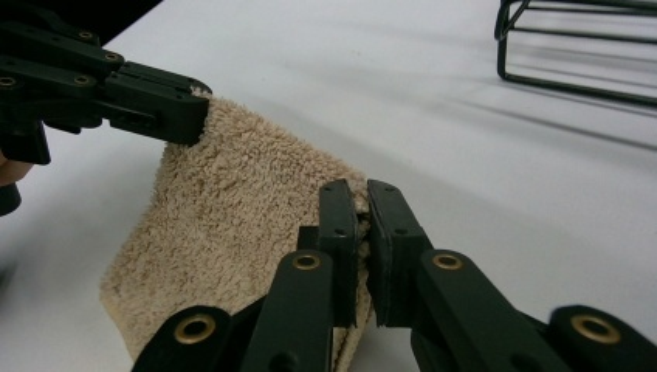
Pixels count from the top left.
camera to the towel seen at (225, 225) distance pls
Give it in cm. Answer in a sentence.
I'd estimate 15.9 cm.
Quick one: depth of the point at (169, 242) in cm? Tell me briefly.
About 17.3 cm from the camera.
Depth to the point at (546, 45), please. Give it in cm. Tell me briefly.
Somewhere near 19.9 cm.
Farther one, the point at (309, 160) or the point at (625, 65)? Answer in a sentence.
I'd go with the point at (625, 65).
From the towel seen at (225, 225), how far is the point at (577, 120) in cm? Tell me briefly.
17.9 cm or so.
